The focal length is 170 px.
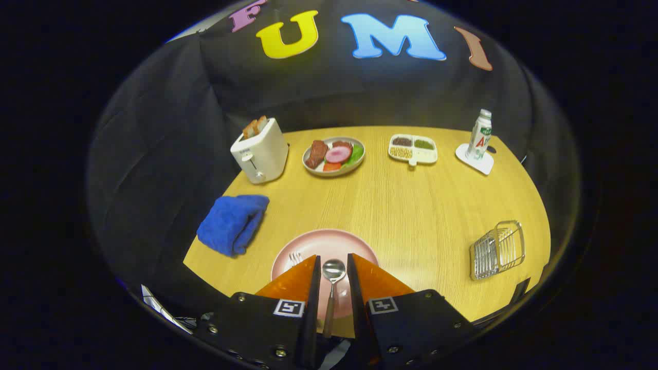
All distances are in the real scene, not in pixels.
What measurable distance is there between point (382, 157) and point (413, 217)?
0.250 meters

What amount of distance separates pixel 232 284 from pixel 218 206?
21.9 centimetres

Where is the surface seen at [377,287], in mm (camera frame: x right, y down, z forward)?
(27, 68, 86)

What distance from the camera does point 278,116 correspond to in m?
0.685

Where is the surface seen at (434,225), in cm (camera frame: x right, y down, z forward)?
(20.1, 7.9, 29.1)

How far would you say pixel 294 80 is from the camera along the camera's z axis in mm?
534

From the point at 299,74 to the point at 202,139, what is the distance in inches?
23.49

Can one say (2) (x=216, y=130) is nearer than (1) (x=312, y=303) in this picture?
No

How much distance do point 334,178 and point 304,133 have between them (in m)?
0.399

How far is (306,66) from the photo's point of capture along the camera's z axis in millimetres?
479

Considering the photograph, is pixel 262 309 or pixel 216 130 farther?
pixel 216 130

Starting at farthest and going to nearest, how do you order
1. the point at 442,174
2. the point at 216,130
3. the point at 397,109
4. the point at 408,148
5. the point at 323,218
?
the point at 216,130 > the point at 397,109 > the point at 408,148 > the point at 442,174 > the point at 323,218

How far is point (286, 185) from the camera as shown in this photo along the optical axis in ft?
1.487

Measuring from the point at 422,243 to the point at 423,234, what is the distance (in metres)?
0.022

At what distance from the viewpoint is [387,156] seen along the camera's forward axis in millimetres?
488

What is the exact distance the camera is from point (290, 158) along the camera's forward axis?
563 millimetres

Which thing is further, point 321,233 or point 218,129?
point 218,129

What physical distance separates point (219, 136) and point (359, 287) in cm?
99.3

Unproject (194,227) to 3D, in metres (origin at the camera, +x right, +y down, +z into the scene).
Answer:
(-0.728, 0.216, 0.634)

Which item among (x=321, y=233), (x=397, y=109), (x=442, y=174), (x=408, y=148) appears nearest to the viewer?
(x=321, y=233)

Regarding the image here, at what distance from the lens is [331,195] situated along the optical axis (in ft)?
1.305

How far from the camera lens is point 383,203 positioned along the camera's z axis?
1.164 feet

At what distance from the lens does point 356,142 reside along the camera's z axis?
0.530 metres
